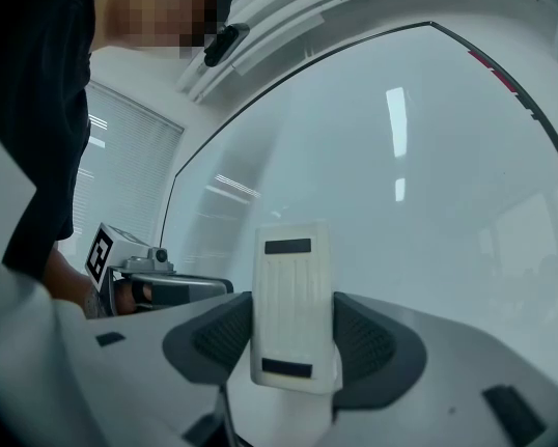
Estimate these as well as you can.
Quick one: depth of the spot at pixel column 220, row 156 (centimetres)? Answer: 44.0 cm
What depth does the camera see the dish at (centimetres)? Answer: Not found
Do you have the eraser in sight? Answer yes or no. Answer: Yes
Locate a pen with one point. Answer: Not found
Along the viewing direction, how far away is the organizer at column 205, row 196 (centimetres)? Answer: No organizer visible
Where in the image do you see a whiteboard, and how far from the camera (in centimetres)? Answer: column 424, row 192, 12.2 cm
